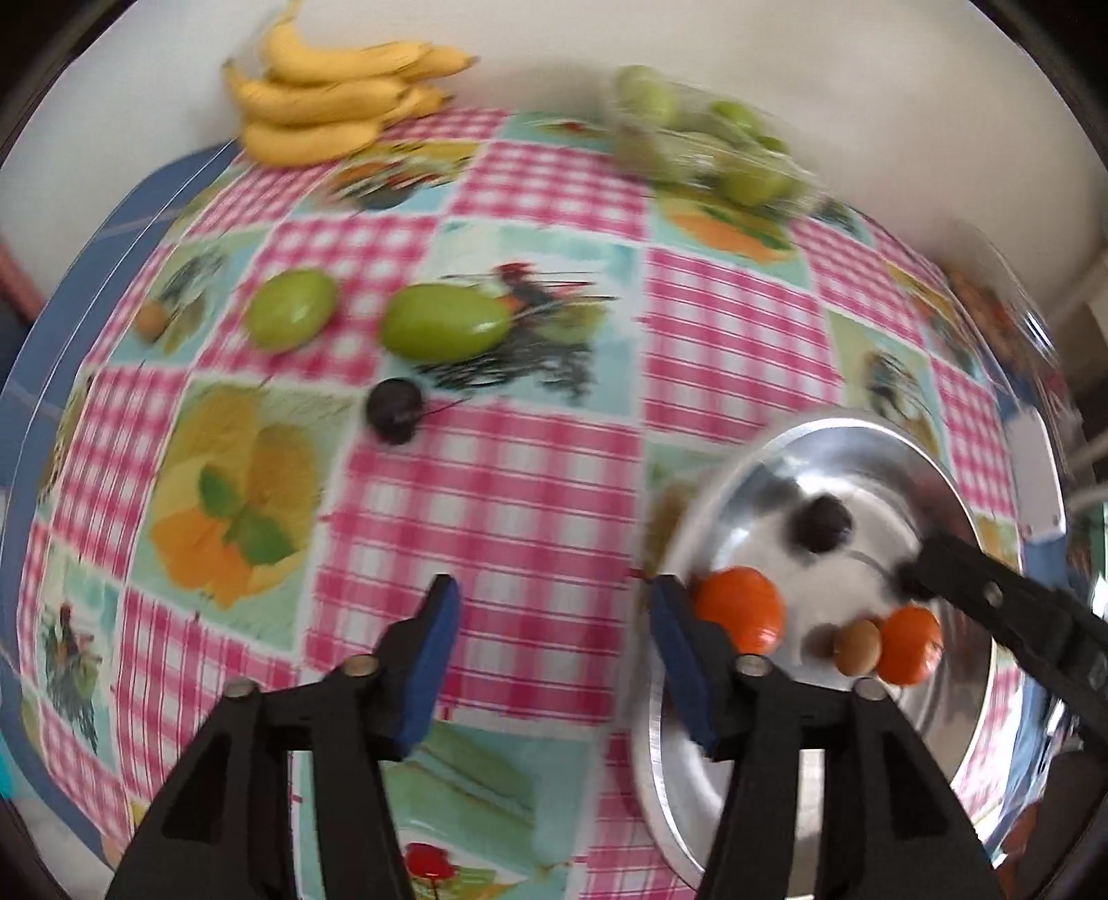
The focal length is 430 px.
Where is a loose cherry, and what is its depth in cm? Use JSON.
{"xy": [394, 409], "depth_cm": 15.5}
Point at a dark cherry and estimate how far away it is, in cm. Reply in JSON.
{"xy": [822, 523], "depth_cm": 15.9}
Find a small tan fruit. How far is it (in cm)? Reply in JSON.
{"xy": [857, 646], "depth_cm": 13.6}
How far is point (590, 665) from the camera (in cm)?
14.8
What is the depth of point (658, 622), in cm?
10.5
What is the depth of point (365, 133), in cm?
23.1
